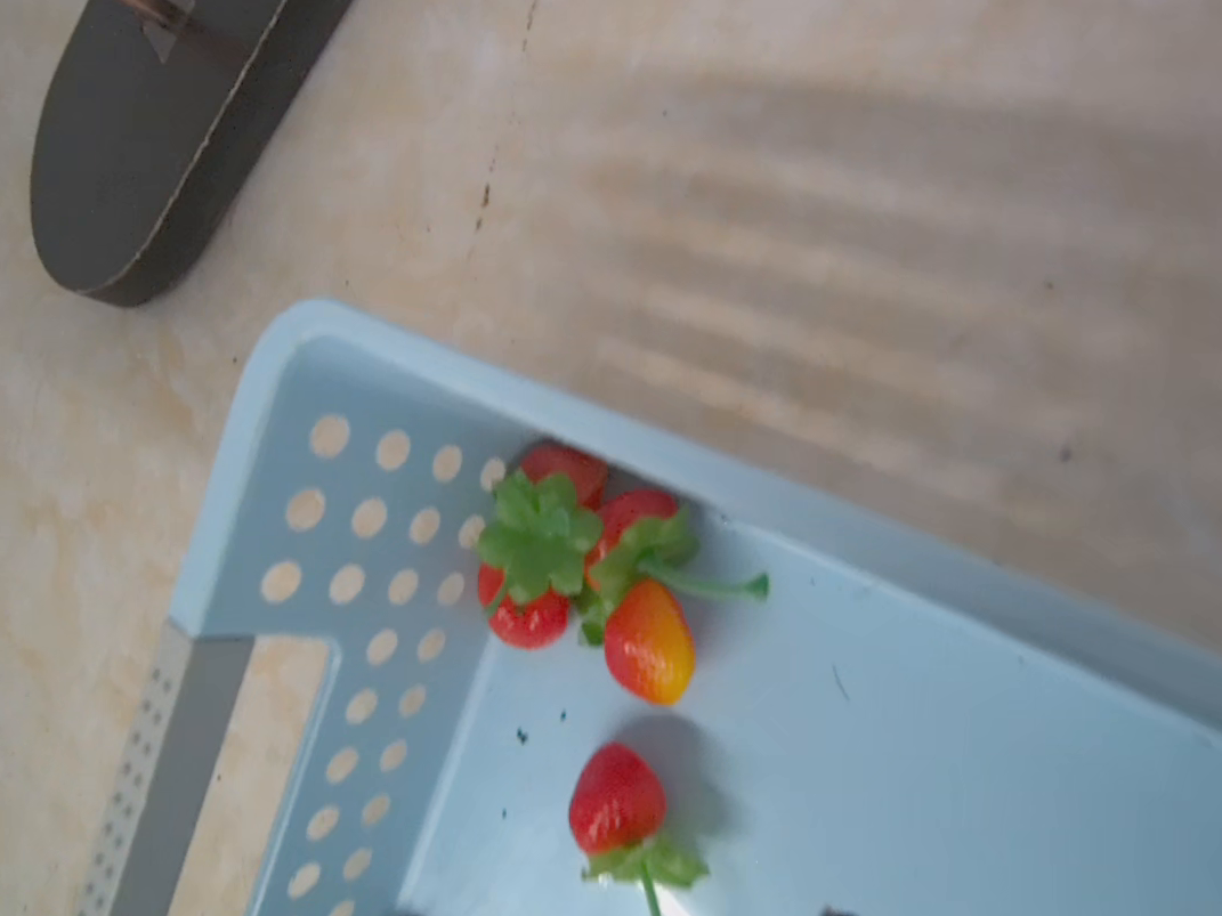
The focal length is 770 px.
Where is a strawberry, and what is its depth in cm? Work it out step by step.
Location: (533, 622)
Edge pixels: (479, 596), (564, 632)
Apparent size = sqrt((564 - 479)**2 + (632 - 596)**2) = 92 px
True size ~ 2.2 cm
Depth = focal length * true size / apparent size = 770 * 2.2 / 92 = 18.4 cm
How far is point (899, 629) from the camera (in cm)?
15.8
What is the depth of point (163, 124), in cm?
27.6
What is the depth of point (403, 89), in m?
0.24
